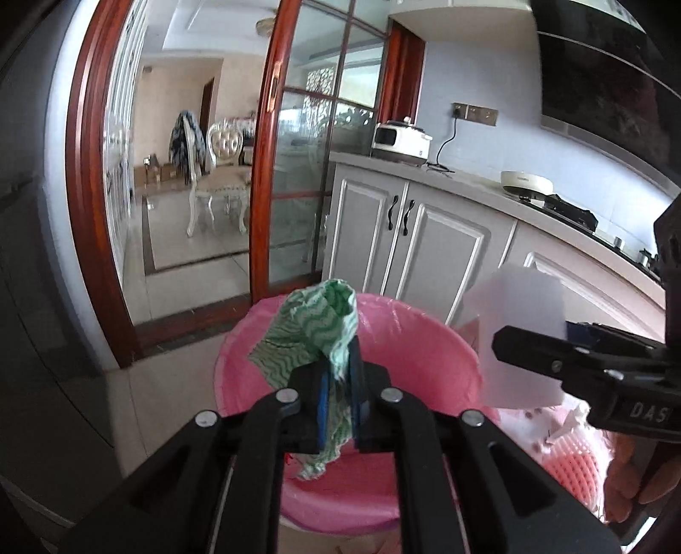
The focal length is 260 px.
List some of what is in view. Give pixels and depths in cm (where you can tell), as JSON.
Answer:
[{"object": "pink-lined trash bin", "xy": [409, 337], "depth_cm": 29.5}, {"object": "red-framed glass door", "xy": [273, 171]}, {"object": "crumpled green-and-white wavy cloth", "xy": [315, 333], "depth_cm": 10.8}]

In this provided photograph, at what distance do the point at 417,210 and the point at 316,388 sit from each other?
82.6cm

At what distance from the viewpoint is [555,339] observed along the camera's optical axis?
8.9 centimetres

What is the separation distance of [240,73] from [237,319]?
4436 mm

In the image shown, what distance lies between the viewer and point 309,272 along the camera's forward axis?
59.89 inches

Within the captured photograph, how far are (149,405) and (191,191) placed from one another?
71.42 inches

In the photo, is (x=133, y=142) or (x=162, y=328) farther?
(x=133, y=142)

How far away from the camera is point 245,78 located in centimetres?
335.5

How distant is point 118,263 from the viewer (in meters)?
1.204

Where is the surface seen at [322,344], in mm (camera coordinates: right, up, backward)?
(-7, -26, -105)

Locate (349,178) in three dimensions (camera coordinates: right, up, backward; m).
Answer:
(0.039, 0.414, -1.016)

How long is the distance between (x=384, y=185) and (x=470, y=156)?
61.9cm

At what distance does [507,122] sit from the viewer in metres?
0.898

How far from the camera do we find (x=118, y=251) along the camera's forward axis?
126.5 centimetres

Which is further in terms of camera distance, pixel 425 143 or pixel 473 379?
pixel 425 143

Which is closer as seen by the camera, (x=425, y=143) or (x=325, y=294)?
(x=325, y=294)

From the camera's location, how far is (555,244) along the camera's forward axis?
0.507 meters

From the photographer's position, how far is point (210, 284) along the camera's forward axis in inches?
58.43
